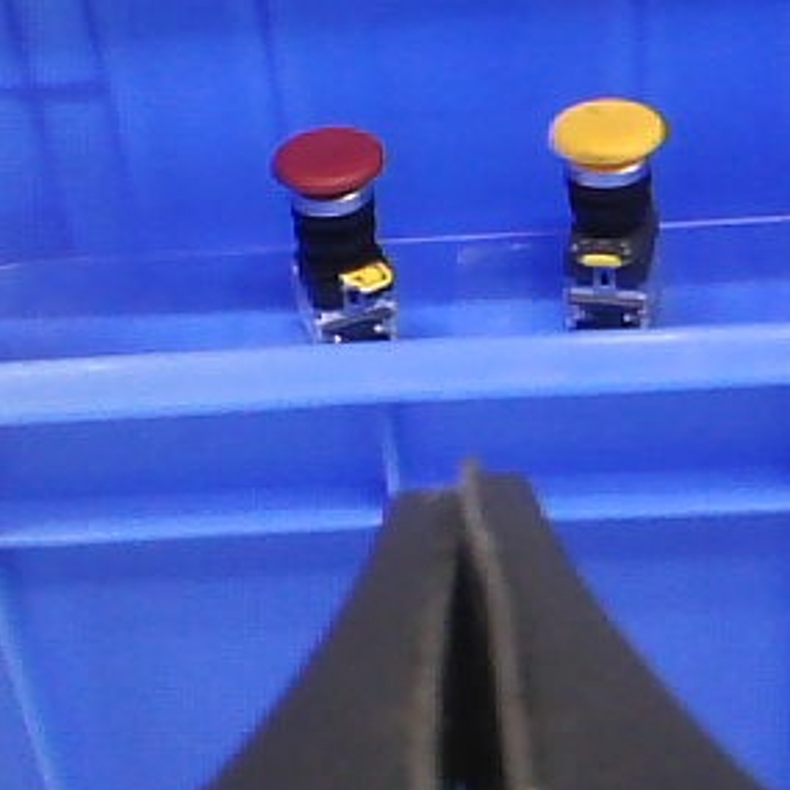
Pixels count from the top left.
- Would you mind estimating how wide the small round yellow-orange button cap is (cm)? A rough figure will do.
- 4 centimetres
